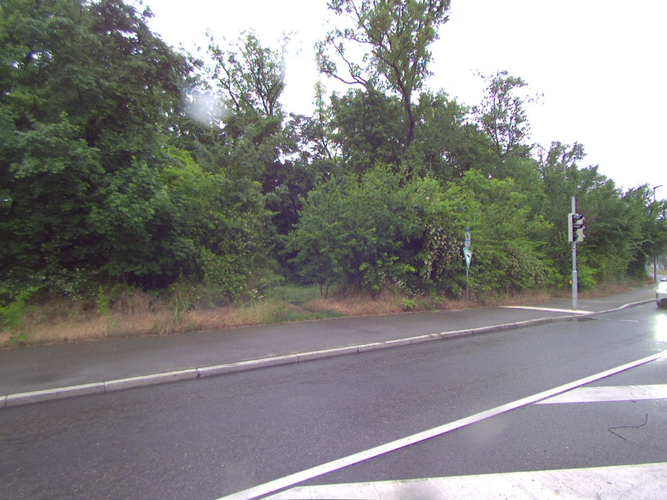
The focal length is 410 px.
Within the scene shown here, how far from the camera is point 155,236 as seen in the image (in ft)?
36.3

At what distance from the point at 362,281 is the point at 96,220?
8132 millimetres

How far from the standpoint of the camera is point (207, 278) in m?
11.7

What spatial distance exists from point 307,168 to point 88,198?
17.2 m

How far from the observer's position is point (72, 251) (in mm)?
10252

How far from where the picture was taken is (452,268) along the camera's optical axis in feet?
51.0

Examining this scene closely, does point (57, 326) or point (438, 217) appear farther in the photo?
point (438, 217)

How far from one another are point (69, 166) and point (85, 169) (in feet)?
4.51

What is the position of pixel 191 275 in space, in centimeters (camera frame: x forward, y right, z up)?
(1183, -412, -71)

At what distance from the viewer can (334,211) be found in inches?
529

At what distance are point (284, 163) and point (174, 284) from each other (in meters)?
17.0

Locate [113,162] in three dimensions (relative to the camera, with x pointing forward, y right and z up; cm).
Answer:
(1066, -574, 219)

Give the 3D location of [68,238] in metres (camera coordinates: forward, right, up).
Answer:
(10.73, -6.96, 0.28)

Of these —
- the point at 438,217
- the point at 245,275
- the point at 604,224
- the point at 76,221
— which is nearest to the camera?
the point at 76,221

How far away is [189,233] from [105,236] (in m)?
2.41

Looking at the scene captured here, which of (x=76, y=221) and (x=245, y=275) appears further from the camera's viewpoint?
(x=245, y=275)

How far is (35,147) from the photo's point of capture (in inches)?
349

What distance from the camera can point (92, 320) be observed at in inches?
366

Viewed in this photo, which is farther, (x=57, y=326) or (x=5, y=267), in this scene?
(x=5, y=267)

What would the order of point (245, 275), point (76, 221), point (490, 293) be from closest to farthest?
point (76, 221) → point (245, 275) → point (490, 293)

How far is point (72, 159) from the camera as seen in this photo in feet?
31.7

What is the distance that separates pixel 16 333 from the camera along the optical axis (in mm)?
8024

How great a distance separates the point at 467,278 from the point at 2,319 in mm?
13896
